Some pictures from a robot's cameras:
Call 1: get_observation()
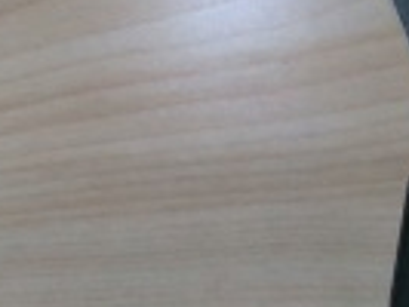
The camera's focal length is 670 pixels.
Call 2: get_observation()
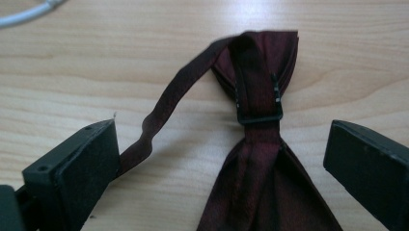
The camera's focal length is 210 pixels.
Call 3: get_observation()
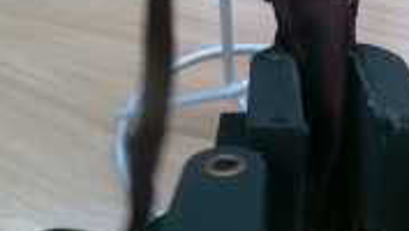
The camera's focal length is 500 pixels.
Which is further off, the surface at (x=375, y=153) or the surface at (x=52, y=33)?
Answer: The surface at (x=52, y=33)
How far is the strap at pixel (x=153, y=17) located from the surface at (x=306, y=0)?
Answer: 26.8 cm
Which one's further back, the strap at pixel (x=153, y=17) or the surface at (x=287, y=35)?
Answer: The strap at pixel (x=153, y=17)
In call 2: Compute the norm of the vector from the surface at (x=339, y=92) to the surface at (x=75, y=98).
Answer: 16.4 cm
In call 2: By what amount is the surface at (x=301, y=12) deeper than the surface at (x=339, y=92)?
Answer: 3.0 cm
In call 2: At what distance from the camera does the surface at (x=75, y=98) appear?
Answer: 13.1 cm
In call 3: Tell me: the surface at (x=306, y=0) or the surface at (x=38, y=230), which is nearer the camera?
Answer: The surface at (x=306, y=0)
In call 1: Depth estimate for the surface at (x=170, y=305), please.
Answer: 13.3 cm
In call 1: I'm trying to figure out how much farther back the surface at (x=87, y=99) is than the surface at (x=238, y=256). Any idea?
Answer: 2.9 cm
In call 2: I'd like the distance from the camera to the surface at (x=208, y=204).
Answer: 8.8 cm
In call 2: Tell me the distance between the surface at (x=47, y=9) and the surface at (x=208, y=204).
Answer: 19.1 cm
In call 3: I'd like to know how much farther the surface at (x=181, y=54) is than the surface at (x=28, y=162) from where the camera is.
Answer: 4.6 cm
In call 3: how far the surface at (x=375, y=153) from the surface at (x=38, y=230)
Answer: 21.3 cm
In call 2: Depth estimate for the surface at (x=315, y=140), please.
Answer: 11.5 cm
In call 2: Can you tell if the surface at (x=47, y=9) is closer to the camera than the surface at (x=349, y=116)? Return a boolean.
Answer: False
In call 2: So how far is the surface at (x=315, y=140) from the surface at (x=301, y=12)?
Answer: 10.3 cm
